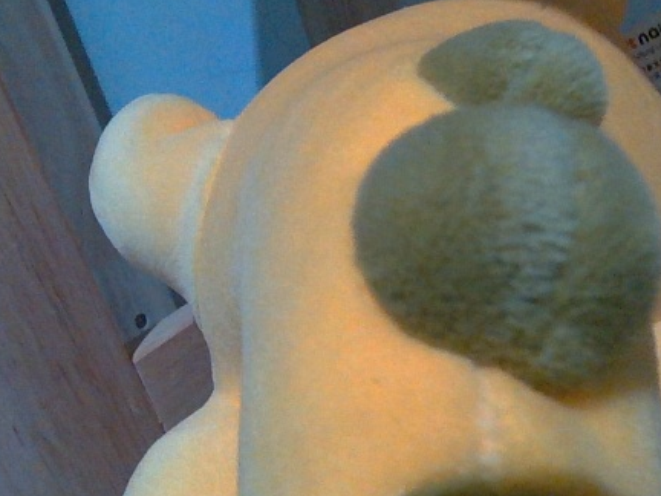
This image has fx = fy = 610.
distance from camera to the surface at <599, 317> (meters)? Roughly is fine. 0.06 meters
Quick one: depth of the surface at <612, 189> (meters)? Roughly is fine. 0.06 meters
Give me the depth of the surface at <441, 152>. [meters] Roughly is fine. 0.06 meters
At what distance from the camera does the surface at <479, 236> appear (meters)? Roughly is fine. 0.06 meters
